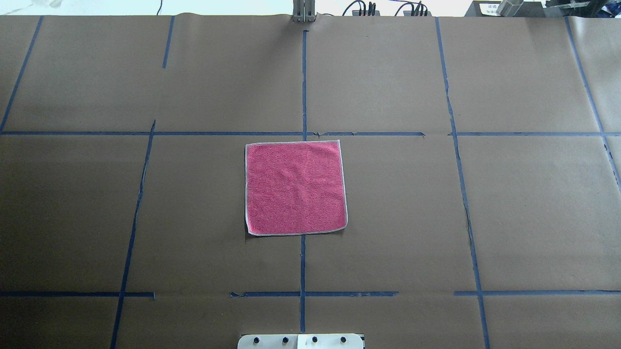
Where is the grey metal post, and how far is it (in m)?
(304, 11), 0.991 m
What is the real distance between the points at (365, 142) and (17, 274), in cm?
86.8
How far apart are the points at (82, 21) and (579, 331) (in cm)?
153.1
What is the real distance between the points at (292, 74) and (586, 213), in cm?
82.9
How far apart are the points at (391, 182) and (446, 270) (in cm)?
23.9
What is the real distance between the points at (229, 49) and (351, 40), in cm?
36.2
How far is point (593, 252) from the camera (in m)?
0.794
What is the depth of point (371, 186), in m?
0.848
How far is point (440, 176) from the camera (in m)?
0.857
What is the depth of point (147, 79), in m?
0.946
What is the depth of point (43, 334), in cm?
71.7
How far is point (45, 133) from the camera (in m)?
0.892
